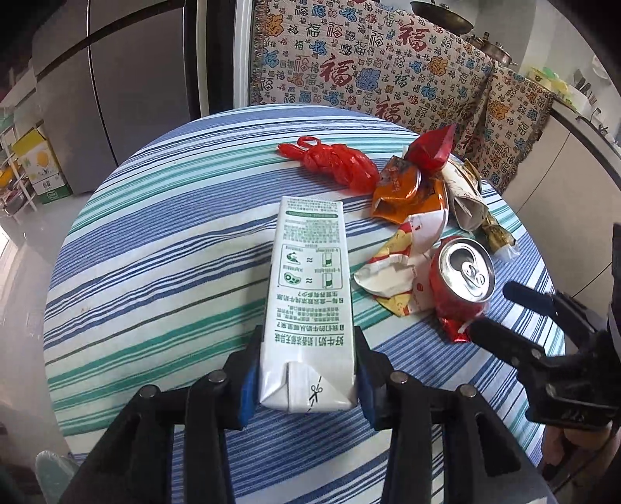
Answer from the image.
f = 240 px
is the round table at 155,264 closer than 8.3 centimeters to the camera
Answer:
no
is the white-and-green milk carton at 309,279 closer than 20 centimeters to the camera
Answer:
yes
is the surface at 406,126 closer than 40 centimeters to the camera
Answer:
no
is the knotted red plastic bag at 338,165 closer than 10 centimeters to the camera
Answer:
no
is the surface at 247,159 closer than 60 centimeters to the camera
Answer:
yes
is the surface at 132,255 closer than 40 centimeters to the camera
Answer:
yes
